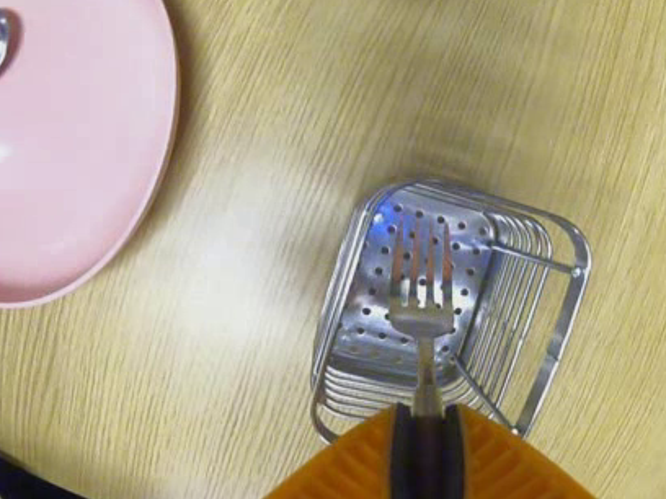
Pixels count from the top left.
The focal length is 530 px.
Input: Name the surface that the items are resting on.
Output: A light wood-grain tabletop
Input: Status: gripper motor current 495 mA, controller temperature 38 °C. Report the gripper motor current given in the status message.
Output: The gripper motor current is 495 mA.
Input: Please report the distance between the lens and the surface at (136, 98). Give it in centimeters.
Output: 24.1
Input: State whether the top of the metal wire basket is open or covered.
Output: Open at the top
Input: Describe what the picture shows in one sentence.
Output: A gripper with orange fingers holds a fork over a metal wire basket on a wooden surface, with part of a pink plate at the left.
